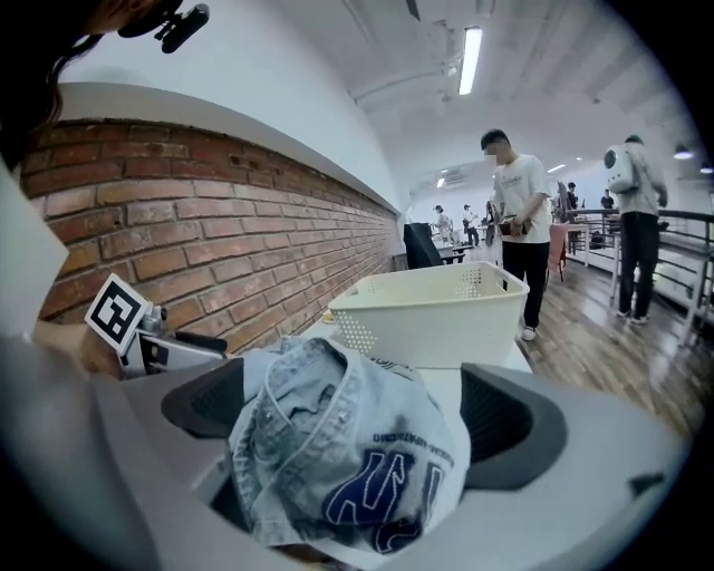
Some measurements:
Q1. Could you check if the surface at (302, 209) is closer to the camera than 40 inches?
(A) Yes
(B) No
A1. A

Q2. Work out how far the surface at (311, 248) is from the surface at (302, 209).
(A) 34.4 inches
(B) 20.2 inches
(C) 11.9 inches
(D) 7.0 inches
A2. D

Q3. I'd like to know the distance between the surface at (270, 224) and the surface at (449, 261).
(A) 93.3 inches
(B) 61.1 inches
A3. B

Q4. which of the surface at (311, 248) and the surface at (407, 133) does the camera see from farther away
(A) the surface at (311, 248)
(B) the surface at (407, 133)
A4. B

